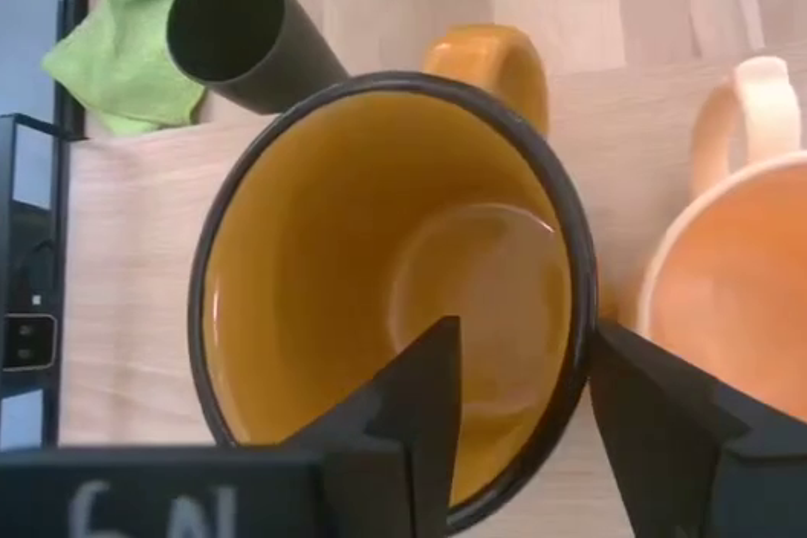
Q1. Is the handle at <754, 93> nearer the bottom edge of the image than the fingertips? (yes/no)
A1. no

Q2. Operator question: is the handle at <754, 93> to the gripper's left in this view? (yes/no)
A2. no

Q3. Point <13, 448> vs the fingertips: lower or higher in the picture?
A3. lower

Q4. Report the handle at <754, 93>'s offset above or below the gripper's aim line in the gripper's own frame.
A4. 5.2 cm up

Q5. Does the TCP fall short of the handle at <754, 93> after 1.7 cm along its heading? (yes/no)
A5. yes

